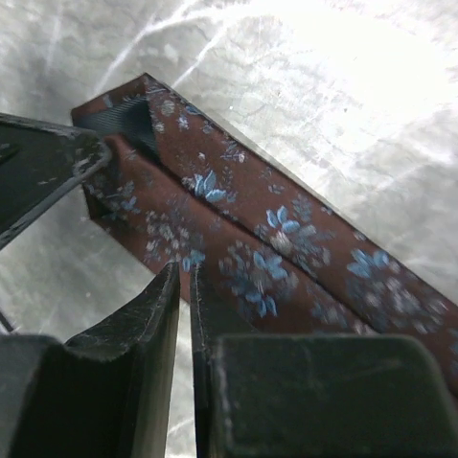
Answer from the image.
How far apart are the fingertips and the fabric near (x=184, y=194)? Answer: 3.2 cm
